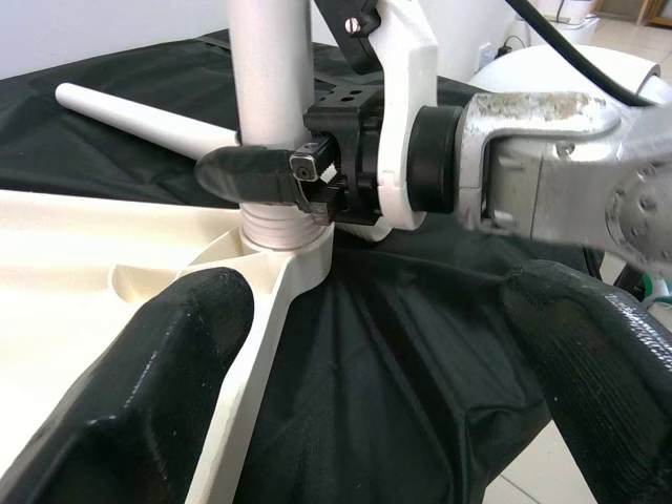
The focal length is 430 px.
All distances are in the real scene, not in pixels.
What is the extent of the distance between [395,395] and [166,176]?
19.1 centimetres

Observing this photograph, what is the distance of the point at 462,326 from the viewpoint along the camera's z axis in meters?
0.19

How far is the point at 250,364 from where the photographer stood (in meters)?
0.15

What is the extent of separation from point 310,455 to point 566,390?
9.9 cm

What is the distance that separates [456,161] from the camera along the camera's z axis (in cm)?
14.8

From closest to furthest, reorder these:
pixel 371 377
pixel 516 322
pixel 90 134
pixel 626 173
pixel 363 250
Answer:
pixel 516 322
pixel 626 173
pixel 371 377
pixel 363 250
pixel 90 134

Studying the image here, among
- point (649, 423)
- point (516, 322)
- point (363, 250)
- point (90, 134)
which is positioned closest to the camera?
point (649, 423)

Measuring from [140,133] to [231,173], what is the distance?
159 millimetres

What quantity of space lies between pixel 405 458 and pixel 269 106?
0.14 m

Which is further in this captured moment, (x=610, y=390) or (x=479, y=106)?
(x=479, y=106)

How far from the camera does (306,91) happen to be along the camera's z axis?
0.16 m

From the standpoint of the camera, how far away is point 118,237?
20.4cm

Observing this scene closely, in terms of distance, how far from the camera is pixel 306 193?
15.9cm

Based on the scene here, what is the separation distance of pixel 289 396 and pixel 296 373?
0.034ft

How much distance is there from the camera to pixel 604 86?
166 millimetres

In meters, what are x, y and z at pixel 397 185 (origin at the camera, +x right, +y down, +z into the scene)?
(0.020, -0.024, 0.150)

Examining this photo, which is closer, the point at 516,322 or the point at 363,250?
the point at 516,322

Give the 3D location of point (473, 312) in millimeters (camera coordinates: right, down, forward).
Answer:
(62, 27, 198)

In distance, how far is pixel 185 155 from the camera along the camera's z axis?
0.917 ft

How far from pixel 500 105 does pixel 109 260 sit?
173 millimetres

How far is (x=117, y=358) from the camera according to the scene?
0.06 m

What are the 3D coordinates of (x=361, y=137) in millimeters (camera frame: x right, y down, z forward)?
(8, -42, 154)
